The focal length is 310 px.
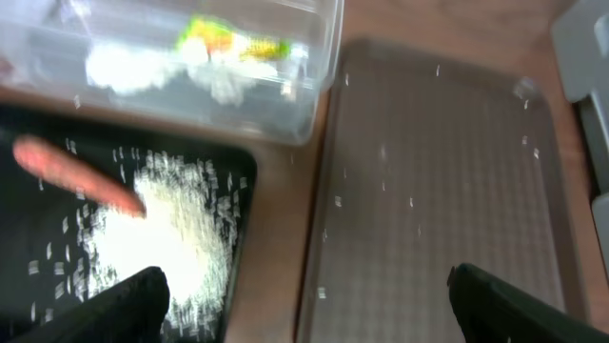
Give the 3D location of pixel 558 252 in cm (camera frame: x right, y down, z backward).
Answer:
(29.0, 9.3, -35.3)

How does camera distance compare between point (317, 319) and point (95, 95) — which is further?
point (95, 95)

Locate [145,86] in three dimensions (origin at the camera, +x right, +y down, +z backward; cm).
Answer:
(-16.9, -9.0, -32.1)

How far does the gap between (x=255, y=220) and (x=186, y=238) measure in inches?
2.62

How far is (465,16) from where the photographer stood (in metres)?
0.477

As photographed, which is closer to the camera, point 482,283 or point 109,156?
point 482,283

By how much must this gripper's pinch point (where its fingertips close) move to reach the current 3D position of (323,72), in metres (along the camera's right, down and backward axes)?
(0.015, -0.117, -0.166)

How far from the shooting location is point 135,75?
314mm

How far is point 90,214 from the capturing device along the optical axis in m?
0.280

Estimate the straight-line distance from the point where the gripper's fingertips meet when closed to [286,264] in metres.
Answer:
0.212

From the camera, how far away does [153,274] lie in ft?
0.296

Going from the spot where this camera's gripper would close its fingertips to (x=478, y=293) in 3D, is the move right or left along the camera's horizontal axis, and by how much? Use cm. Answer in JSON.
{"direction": "right", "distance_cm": 4.6}

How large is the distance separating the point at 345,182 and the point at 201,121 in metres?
0.169

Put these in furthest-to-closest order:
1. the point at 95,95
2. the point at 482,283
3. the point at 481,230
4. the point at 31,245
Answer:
the point at 481,230
the point at 95,95
the point at 31,245
the point at 482,283

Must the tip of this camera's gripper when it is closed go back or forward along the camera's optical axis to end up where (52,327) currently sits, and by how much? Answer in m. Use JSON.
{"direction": "back", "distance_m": 0.036}

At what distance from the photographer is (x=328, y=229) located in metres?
0.316

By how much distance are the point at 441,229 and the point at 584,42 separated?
14.50 inches

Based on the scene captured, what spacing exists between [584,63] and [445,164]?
275mm

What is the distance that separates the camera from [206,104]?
12.87 inches

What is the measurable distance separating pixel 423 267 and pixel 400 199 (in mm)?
74

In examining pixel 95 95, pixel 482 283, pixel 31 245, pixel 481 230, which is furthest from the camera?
pixel 481 230

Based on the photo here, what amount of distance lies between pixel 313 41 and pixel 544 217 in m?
0.351

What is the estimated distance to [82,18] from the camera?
35.2 cm

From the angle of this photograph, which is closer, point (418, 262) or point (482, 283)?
point (482, 283)

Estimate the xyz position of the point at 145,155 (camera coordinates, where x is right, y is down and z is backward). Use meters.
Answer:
(-0.163, -0.016, -0.310)

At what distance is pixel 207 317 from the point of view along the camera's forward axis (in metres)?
0.269

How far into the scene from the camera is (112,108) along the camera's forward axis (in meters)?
0.321
